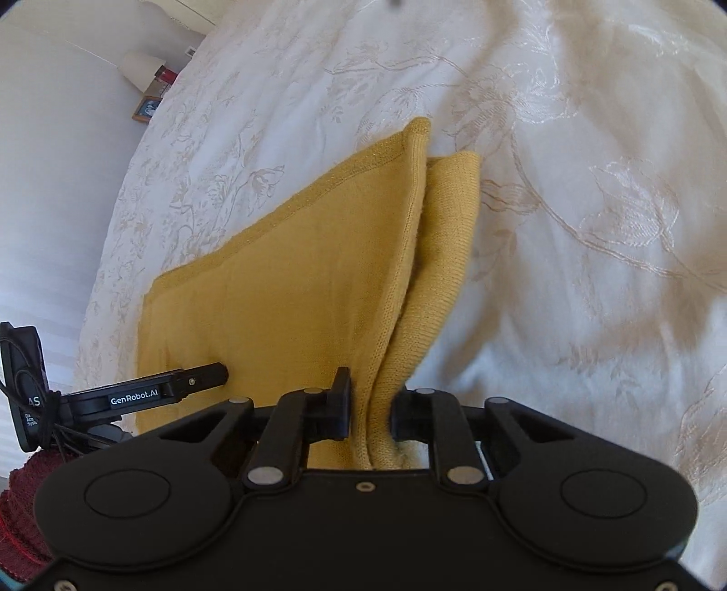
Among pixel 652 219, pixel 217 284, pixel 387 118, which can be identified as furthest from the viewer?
pixel 217 284

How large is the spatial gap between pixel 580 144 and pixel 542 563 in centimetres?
16.3

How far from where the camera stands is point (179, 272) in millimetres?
328

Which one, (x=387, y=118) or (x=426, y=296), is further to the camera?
(x=387, y=118)

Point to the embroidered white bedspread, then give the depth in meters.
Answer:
[568, 205], 0.124 meters

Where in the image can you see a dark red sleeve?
[23,500]

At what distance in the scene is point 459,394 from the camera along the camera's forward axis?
0.460 ft

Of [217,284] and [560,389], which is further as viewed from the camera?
[217,284]

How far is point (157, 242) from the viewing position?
43.1cm

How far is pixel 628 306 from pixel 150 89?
2070mm

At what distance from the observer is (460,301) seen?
148 mm

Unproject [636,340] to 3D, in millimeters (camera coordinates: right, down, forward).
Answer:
(100, 15, 97)

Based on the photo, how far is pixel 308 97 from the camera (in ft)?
0.87

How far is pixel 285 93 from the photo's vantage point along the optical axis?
308 mm

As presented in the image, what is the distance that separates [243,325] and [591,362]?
0.687 ft

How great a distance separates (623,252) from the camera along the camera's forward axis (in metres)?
0.11

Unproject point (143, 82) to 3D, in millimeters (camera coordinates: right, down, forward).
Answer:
(-1162, -1127, 1195)

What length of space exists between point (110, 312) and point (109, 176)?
1.23 metres

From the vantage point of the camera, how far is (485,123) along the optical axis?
157 mm
